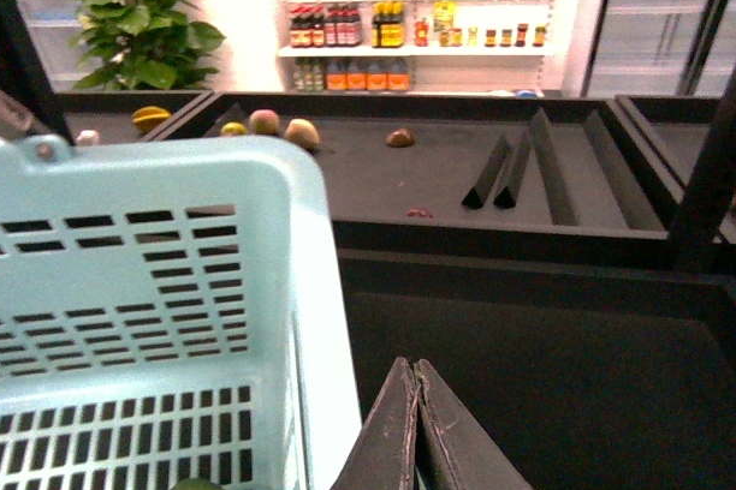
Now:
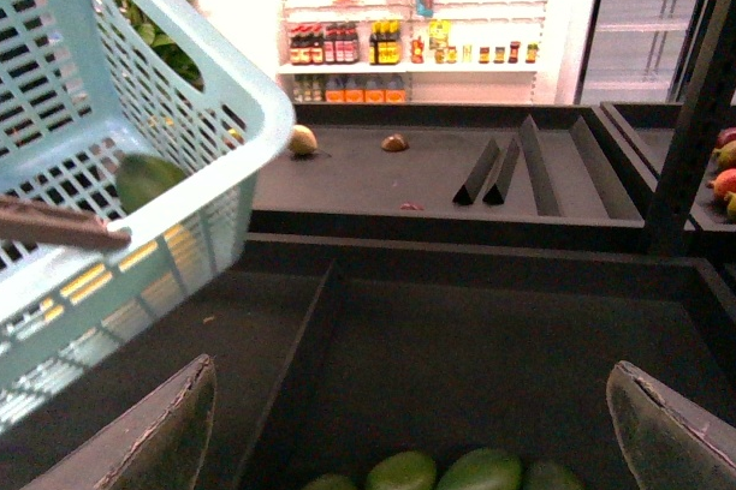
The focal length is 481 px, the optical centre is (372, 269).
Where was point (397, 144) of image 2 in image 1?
[403, 140]
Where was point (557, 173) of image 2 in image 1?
[571, 173]
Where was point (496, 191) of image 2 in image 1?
[507, 193]
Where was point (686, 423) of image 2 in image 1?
on the gripper
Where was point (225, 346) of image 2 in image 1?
hidden
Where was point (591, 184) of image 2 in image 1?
[606, 185]
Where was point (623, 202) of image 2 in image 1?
[642, 208]
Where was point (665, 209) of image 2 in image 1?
[692, 224]
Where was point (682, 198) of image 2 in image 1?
[712, 214]
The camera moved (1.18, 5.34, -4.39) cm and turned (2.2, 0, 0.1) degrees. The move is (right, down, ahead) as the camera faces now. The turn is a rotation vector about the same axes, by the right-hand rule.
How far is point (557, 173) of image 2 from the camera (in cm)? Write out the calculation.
In image 1: (571, 173)
Lens distortion: small
Corrected for the turn = (571, 173) rotated by (-2.2, 0, -0.1) degrees = (569, 192)
Parallax in y = 192 - 173 = 19 px
Pixels from centre = 192 - 269 = -77 px
Depth = (focal length * move down - pixels from centre * move ahead) / parallax = (481 * 5.34 - (-77) * (-4.39)) / 19 = (2568.54 - 338.03) / 19 = 2230.51 / 19 = 117.4 cm
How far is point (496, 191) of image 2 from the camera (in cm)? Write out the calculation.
In image 1: (507, 193)
Lens distortion: small
Corrected for the turn = (507, 193) rotated by (-2.2, 0, -0.1) degrees = (506, 212)
Parallax in y = 212 - 191 = 21 px
Pixels from centre = 212 - 269 = -57 px
Depth = (focal length * move down - pixels from centre * move ahead) / parallax = (481 * 5.34 - (-57) * (-4.39)) / 21 = (2568.54 - 250.23) / 21 = 2318.31 / 21 = 110.4 cm
